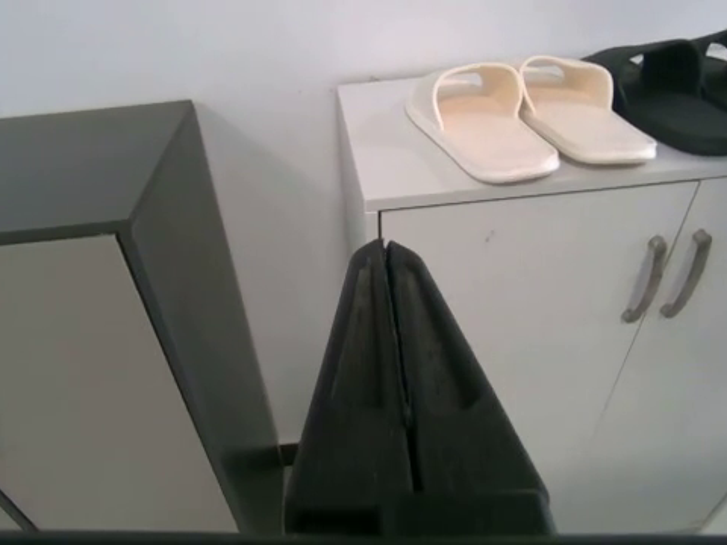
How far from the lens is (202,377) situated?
0.414 meters

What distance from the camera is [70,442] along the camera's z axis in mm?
406

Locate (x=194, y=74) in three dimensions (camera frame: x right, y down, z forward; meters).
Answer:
(-0.155, -0.181, 0.448)

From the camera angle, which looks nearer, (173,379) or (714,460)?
(173,379)

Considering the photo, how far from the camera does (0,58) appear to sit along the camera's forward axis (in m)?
0.420

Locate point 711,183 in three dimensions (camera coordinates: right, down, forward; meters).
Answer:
(0.225, -0.057, 0.326)

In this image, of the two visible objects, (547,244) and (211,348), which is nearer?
(547,244)

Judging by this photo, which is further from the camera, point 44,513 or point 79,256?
point 44,513

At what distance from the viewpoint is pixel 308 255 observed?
0.572m

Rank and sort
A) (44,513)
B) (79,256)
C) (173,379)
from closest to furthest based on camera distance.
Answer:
(79,256)
(173,379)
(44,513)

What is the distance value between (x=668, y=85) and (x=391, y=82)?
226mm

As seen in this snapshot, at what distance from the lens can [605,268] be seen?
0.357 meters

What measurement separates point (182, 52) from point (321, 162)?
163 millimetres

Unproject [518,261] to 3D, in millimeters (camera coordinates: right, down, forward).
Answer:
(107, -8, 345)

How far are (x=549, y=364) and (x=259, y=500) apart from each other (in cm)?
39.0

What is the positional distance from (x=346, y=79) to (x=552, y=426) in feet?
1.244

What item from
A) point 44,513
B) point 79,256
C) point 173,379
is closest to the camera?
point 79,256

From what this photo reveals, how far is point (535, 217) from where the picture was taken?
1.064 feet

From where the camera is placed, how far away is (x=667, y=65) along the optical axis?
387mm

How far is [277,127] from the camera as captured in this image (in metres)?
0.485

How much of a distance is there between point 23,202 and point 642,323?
46.2cm

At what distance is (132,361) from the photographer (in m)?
0.359

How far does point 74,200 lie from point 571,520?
61.2 cm
